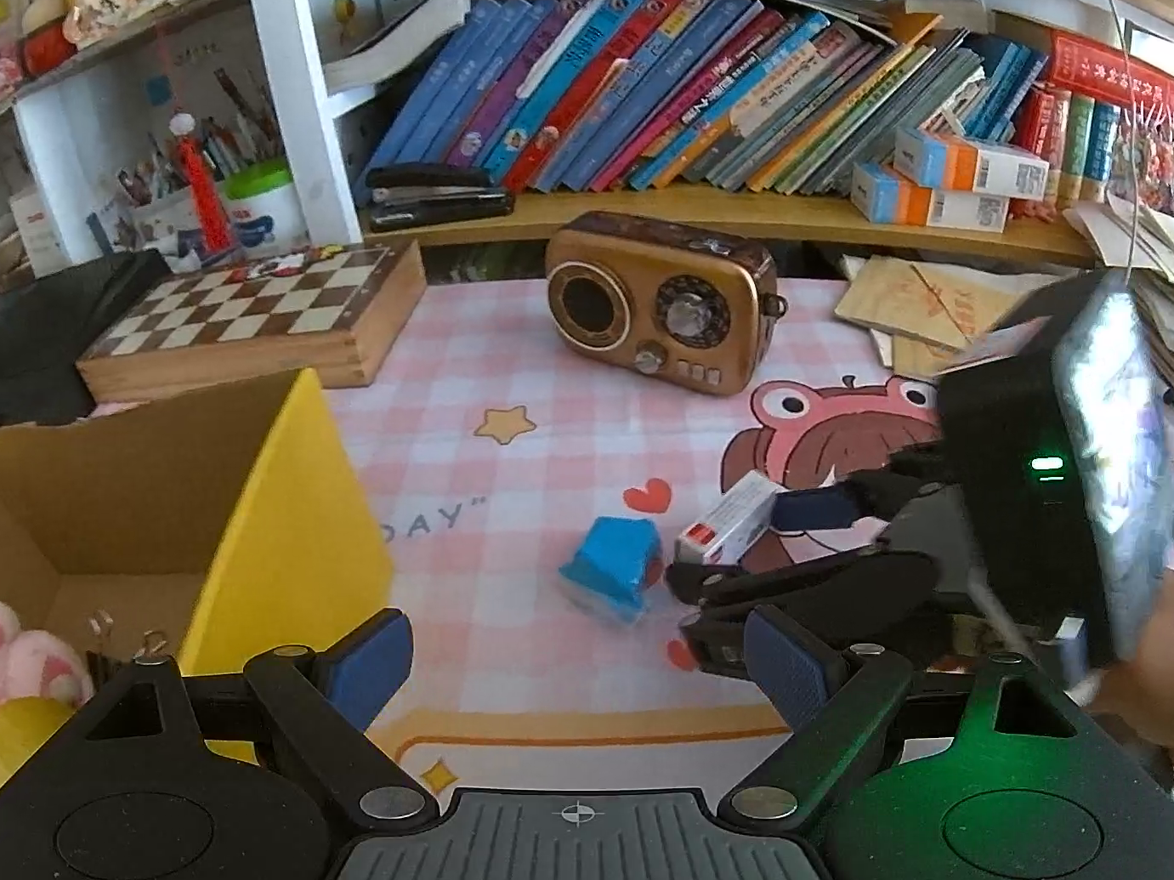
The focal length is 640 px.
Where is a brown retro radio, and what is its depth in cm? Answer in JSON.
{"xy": [680, 304], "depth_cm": 33.9}
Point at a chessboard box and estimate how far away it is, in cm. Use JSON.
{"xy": [345, 354], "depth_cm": 39.0}
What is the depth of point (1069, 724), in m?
0.062
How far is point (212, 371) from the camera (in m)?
0.403
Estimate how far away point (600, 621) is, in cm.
26.8
